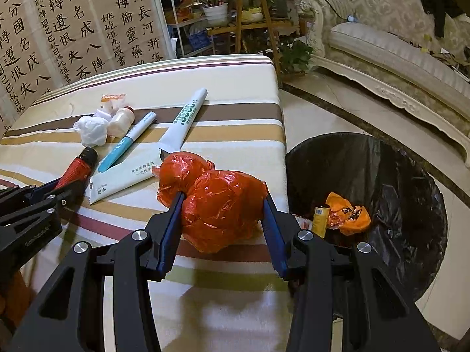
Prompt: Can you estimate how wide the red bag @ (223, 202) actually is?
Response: 4.1 cm.

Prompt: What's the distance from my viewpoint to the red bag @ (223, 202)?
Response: 9.5 cm.

